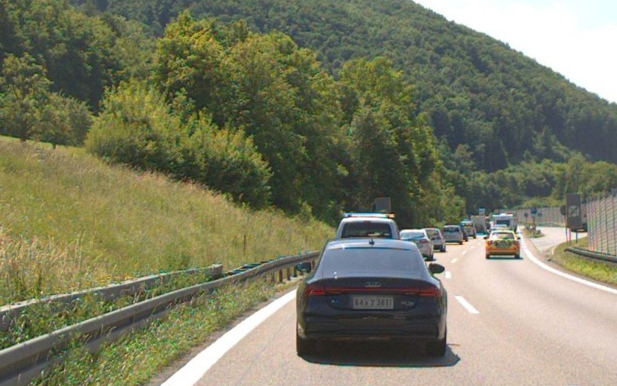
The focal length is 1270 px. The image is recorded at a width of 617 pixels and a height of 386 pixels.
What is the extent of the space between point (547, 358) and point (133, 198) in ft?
107

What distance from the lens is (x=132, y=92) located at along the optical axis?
76676 millimetres

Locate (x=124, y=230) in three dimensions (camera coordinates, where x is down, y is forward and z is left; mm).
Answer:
(1065, 38128, 5515)

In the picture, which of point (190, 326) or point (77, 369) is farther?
point (190, 326)

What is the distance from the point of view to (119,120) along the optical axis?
74439mm

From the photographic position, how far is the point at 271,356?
610 inches

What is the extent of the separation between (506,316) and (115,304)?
1018 centimetres

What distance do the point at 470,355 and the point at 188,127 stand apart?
64662 mm

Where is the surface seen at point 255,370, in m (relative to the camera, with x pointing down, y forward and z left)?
(1.88, 14.03, 0.59)

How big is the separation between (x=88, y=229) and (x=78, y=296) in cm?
2329

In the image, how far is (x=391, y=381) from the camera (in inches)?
510

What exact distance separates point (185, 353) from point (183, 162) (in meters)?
61.0

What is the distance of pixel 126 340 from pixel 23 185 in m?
25.4

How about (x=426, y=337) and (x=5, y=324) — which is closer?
(x=5, y=324)

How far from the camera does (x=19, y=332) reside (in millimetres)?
9565

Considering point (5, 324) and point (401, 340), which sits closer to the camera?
point (5, 324)

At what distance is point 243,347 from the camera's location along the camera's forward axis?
16.6 metres

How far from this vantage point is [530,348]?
1670cm

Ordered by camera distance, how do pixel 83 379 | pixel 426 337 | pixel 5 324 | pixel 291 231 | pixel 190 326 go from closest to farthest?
1. pixel 5 324
2. pixel 83 379
3. pixel 426 337
4. pixel 190 326
5. pixel 291 231

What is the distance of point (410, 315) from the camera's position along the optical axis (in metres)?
14.7

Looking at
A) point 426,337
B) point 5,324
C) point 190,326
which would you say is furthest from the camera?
point 190,326

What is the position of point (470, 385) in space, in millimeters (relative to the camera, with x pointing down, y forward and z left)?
(1840, 12594, -1626)

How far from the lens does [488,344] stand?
1737 centimetres
